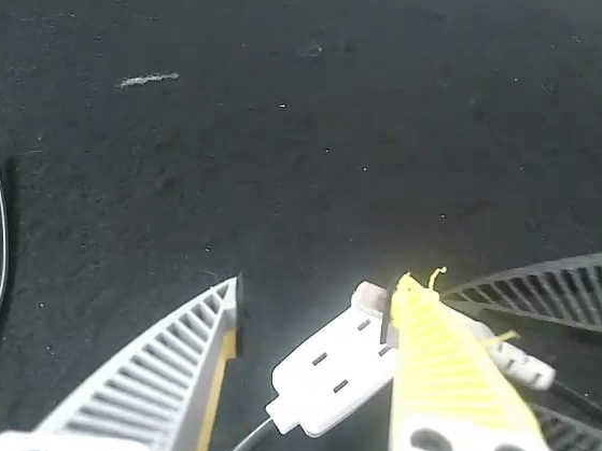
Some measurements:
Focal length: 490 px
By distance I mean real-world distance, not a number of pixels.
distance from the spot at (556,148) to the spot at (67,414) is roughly 27 cm
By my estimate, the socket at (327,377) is 18 cm from the camera.
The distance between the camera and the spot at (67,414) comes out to 8 cm.
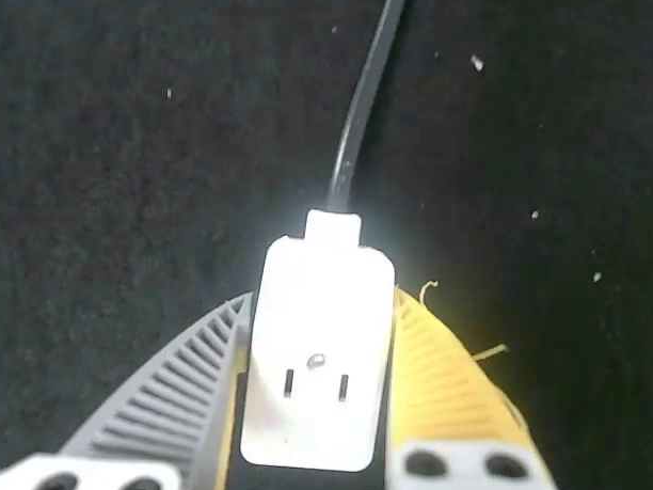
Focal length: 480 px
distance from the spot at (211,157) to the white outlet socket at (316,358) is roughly 5 cm
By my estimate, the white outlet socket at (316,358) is 10 cm from the camera.
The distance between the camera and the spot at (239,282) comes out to 12 cm.
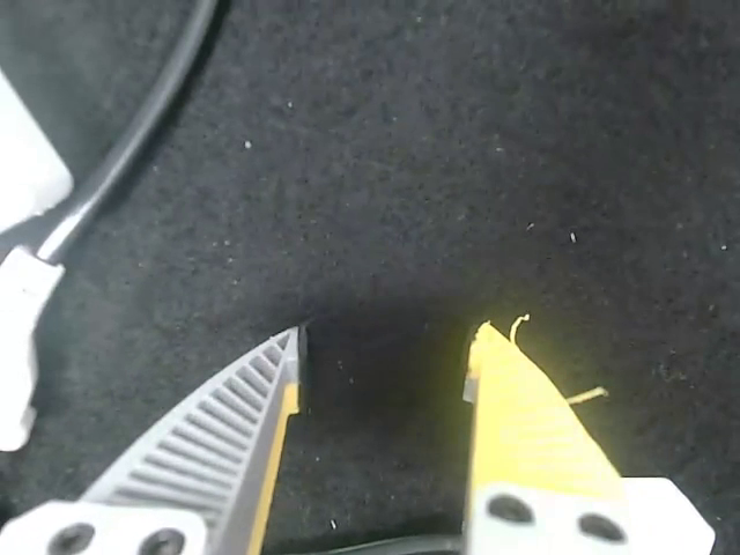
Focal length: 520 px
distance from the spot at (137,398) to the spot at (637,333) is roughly 12 cm
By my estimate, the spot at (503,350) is 11 cm from the camera.
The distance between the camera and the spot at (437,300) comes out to 12 cm.
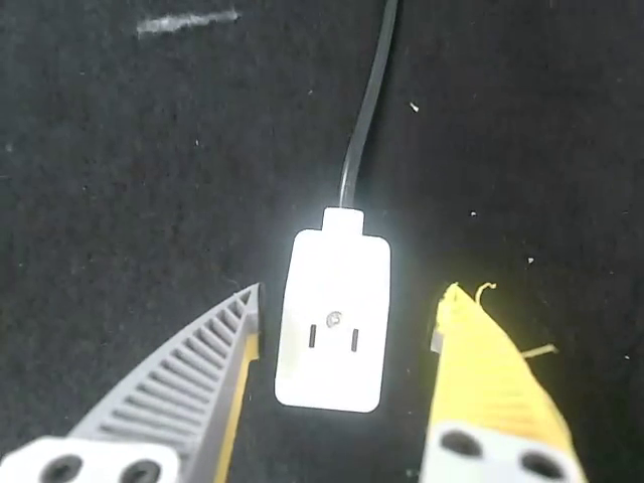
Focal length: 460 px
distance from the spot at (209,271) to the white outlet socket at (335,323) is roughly 5 cm
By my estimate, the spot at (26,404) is 14 cm from the camera.
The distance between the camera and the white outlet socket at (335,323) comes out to 12 cm.
